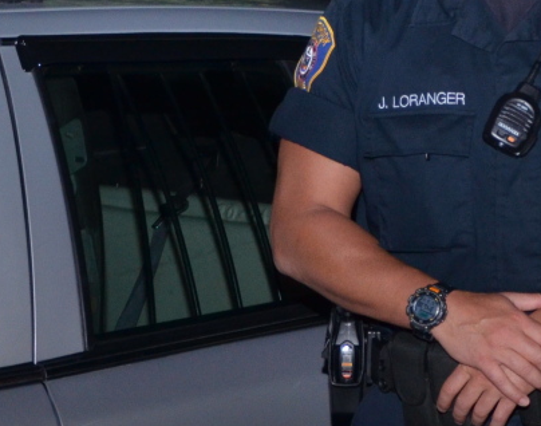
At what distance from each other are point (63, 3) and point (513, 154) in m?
0.87

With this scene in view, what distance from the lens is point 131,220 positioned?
9.23ft

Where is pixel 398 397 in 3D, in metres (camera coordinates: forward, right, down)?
(2.50, 0.20, 0.28)

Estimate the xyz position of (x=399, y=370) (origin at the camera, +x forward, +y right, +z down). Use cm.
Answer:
(243, 19, 24)

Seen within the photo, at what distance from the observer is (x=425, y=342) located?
2.40m

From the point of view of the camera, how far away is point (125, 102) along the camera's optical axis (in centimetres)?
279

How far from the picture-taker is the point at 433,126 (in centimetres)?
246

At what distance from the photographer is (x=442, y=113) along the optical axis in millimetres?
2459

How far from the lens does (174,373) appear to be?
8.59ft

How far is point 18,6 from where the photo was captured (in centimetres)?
269

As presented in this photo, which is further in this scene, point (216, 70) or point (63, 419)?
point (216, 70)

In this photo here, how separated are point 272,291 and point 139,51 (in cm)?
51

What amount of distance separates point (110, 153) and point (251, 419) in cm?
53

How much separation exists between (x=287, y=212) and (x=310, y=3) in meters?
0.83

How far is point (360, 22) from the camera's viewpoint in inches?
101

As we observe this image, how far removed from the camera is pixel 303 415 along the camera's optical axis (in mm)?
2732

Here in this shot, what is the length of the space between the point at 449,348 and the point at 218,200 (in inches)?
29.0

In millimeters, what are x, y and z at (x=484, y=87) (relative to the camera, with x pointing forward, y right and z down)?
(2467, 325, -191)

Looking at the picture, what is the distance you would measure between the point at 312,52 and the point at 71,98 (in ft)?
1.41

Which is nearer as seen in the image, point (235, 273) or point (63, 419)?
point (63, 419)
